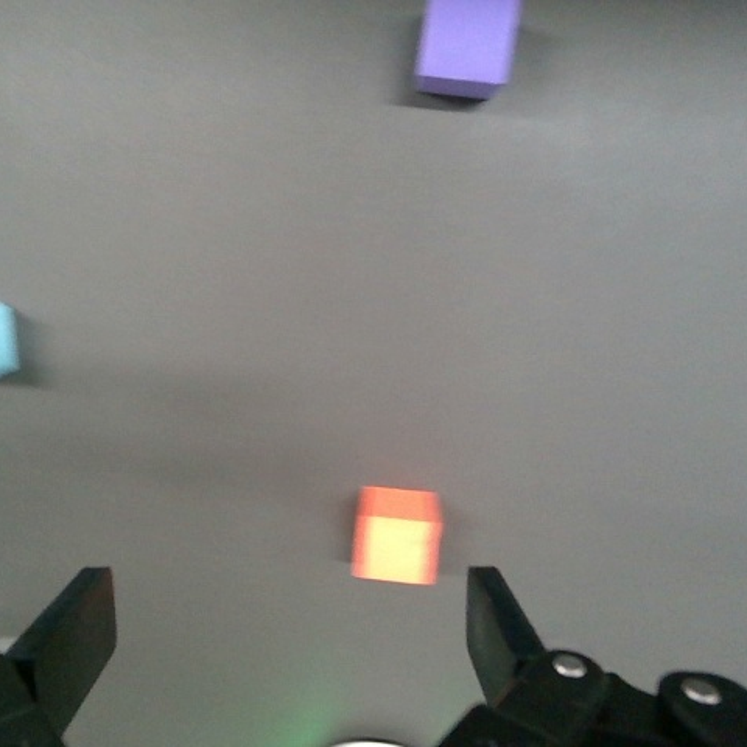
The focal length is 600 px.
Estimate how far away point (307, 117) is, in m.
0.506
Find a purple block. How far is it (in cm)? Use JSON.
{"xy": [467, 35], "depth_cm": 42.7}
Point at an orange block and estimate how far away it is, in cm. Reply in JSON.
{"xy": [399, 522], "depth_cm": 52.2}
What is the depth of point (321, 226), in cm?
52.6
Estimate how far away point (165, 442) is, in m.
0.590
